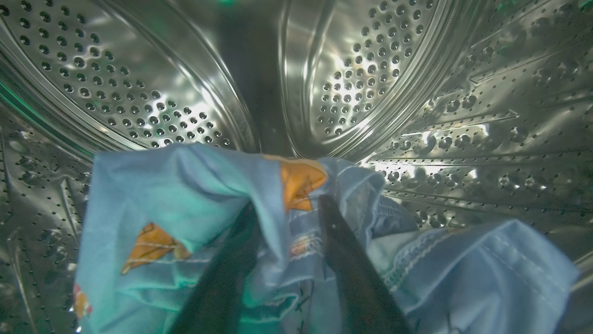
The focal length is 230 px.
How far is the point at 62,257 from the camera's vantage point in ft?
0.60

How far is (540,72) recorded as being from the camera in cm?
17.5

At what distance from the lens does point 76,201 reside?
0.22 metres

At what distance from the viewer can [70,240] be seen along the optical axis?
197mm

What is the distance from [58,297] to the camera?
0.16 m

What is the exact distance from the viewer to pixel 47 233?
0.19 metres

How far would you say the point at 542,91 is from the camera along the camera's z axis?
0.17m

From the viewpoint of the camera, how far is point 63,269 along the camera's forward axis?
0.18m

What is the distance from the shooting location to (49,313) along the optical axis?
15.3 cm
